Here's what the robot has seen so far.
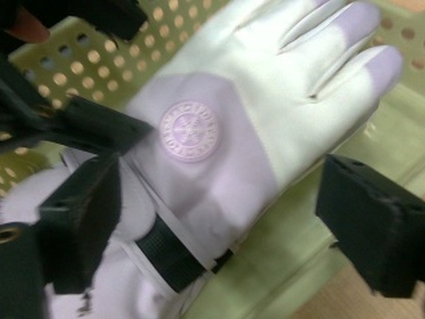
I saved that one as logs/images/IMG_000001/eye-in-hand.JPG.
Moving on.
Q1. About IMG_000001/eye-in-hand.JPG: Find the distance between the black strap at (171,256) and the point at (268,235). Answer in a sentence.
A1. Going straight from the black strap at (171,256) to the point at (268,235) covers 7.9 centimeters.

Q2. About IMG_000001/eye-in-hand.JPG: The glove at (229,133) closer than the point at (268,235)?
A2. yes

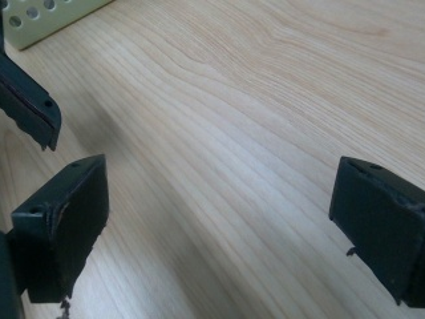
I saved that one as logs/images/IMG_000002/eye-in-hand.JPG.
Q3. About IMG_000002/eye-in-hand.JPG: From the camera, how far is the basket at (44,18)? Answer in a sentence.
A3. In camera coordinates, the basket at (44,18) has a depth of 22.3 centimeters.

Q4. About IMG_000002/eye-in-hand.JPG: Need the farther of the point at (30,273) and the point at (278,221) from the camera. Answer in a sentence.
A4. Of the point at (30,273) and the point at (278,221), the one with the larger depth is the point at (278,221).

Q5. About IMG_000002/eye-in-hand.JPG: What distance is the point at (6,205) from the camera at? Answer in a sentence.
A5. The point at (6,205) lies at roughly 15.3 centimeters from the camera.

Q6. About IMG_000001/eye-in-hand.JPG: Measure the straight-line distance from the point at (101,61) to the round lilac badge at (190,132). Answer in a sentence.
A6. The estimated distance from the round lilac badge at (190,132) to the point at (101,61) is 12.9 centimeters.

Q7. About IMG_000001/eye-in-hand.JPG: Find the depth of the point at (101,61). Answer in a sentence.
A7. The range from the camera to the point at (101,61) is 21.7 centimeters.

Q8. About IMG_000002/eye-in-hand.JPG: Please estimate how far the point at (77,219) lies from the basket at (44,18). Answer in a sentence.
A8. The straight-line distance between the point at (77,219) and the basket at (44,18) is 22.5 centimeters.

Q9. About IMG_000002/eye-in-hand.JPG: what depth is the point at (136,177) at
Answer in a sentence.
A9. From where the picture was taken, the point at (136,177) is about 15.3 centimeters away.

